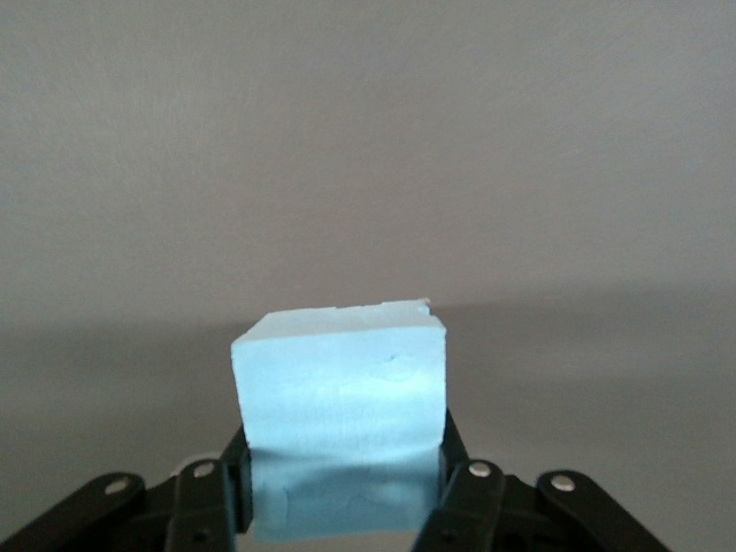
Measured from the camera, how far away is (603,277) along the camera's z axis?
25.6cm

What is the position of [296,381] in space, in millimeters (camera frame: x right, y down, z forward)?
(-21, 29, 123)

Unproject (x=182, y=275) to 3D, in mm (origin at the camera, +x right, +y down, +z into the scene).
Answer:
(-107, -1, 253)

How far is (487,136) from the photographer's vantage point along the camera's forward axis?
0.792 ft

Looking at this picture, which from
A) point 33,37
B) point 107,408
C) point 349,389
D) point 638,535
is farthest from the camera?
point 107,408

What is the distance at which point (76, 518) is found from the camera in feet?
0.323

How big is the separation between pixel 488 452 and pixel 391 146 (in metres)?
0.192

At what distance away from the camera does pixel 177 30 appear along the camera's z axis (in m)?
0.231

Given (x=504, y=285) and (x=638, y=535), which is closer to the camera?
(x=638, y=535)

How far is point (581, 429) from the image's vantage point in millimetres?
272

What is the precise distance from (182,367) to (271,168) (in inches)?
5.04

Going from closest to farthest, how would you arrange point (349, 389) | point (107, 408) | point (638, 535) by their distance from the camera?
point (638, 535) < point (349, 389) < point (107, 408)

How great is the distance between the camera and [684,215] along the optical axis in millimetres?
250

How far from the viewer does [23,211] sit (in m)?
0.245

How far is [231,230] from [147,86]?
0.087m

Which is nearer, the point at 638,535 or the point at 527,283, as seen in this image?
the point at 638,535

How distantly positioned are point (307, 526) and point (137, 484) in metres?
0.050

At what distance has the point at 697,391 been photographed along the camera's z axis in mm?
269

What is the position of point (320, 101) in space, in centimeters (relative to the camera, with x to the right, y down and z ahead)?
(-2.7, -9.4, 23.7)

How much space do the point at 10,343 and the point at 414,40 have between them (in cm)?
28.6

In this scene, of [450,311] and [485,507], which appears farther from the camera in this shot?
[450,311]

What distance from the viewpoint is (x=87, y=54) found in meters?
0.232

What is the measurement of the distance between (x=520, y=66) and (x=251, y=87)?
144 mm
